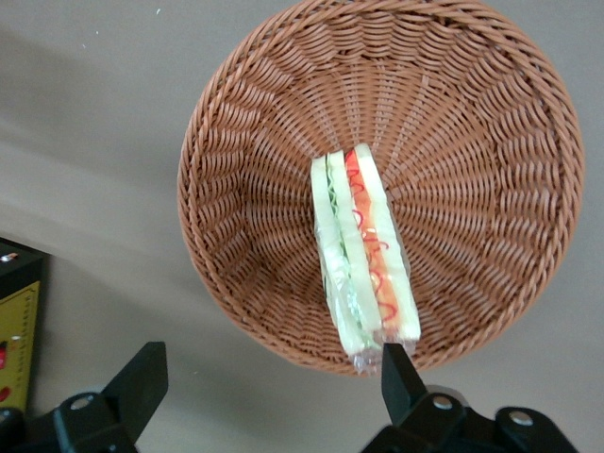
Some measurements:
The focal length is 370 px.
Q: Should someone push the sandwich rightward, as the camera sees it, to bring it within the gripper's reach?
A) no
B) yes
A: A
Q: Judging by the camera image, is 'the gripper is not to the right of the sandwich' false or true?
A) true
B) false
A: A
